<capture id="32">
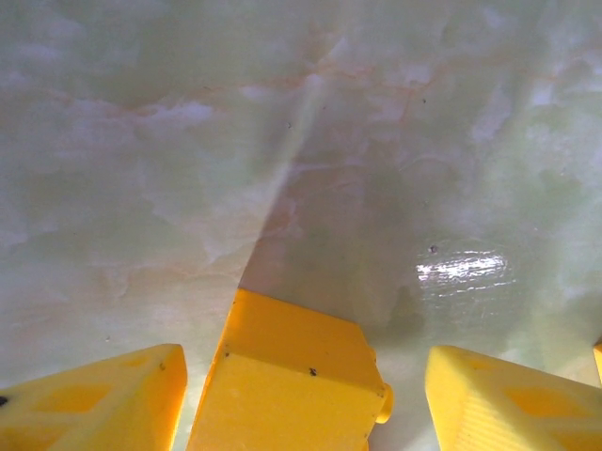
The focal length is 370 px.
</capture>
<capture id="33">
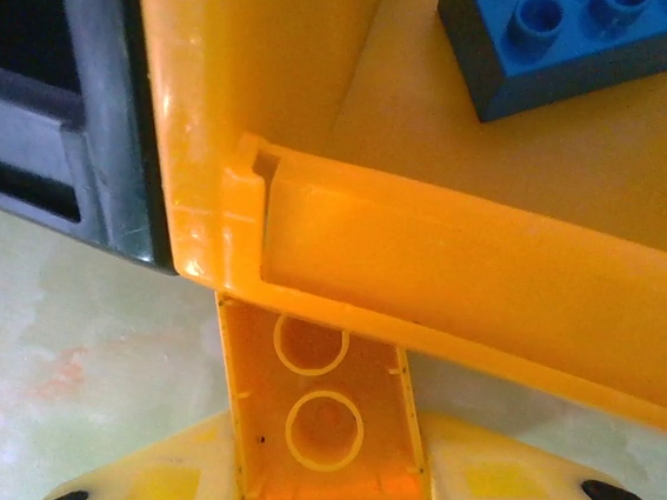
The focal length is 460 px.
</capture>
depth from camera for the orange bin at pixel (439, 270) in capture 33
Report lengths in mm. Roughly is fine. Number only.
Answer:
61
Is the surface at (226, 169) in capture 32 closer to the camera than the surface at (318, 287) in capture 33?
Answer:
no
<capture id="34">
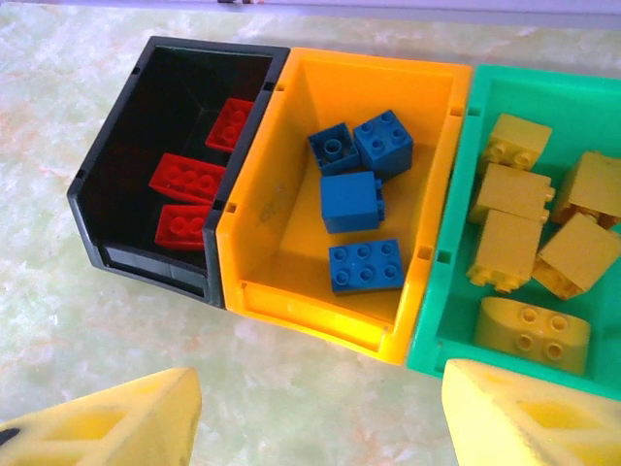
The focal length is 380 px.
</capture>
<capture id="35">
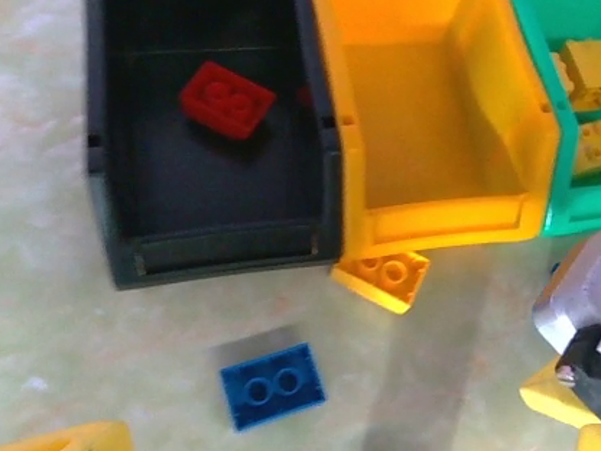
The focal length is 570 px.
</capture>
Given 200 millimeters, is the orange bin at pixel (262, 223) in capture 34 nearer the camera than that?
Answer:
no
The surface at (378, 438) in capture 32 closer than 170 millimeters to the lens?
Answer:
yes
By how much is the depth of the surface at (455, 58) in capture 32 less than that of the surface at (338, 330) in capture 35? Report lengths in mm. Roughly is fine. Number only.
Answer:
231
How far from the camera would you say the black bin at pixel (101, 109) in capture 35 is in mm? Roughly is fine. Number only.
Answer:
279
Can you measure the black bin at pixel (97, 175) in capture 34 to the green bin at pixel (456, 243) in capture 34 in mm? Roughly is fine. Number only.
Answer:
243
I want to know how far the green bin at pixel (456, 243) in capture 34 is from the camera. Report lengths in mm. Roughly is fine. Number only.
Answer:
192
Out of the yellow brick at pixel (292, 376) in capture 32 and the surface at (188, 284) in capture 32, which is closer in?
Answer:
yellow brick at pixel (292, 376) in capture 32
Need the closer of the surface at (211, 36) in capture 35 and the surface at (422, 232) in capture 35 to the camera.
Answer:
surface at (422, 232) in capture 35
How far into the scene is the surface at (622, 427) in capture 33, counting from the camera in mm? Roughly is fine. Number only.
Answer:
93
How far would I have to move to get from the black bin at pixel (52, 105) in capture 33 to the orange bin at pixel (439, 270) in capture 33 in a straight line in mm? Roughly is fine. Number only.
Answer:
60
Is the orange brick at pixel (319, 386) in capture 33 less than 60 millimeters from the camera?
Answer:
no
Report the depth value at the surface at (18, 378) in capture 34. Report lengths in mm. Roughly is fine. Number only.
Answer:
305
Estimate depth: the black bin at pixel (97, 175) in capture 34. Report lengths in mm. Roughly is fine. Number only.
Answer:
267
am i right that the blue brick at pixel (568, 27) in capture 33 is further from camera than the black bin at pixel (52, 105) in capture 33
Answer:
yes
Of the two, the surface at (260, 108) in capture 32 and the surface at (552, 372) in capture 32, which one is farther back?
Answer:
surface at (552, 372) in capture 32
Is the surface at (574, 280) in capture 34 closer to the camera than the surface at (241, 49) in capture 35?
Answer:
yes
